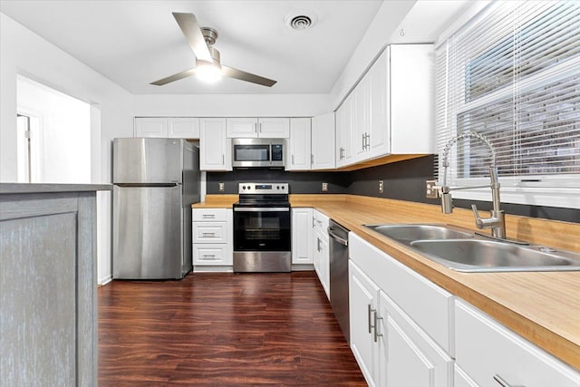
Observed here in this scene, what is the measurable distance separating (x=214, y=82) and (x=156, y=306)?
8.34ft

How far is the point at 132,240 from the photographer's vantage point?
3361mm

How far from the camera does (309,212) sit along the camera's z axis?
3.58 meters

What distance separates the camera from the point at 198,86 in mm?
3605

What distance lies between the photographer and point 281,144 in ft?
12.7

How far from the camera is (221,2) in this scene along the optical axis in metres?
1.96

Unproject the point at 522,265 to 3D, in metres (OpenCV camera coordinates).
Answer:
(0.89, 0.27, 1.09)

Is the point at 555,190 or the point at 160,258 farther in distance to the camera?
the point at 160,258

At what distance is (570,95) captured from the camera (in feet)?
3.41

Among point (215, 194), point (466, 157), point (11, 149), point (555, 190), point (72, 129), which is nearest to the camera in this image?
point (555, 190)

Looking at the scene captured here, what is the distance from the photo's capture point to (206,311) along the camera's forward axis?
251cm

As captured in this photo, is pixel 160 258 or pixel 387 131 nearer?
pixel 387 131

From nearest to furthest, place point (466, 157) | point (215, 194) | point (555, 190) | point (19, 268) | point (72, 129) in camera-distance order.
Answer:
point (19, 268) → point (555, 190) → point (466, 157) → point (72, 129) → point (215, 194)

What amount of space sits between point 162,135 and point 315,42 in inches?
96.2

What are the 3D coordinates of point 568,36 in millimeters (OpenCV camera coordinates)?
(1019, -573, 1046)

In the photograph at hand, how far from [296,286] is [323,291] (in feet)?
0.97

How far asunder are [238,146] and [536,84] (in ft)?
10.4

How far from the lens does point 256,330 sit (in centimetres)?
216

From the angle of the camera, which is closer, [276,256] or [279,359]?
[279,359]

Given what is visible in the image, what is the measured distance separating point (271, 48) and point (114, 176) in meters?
2.31

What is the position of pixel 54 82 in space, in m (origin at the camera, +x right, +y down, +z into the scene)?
(-2.17, -1.02, 2.64)

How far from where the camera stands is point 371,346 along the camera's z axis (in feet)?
4.54

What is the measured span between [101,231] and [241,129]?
2080 millimetres
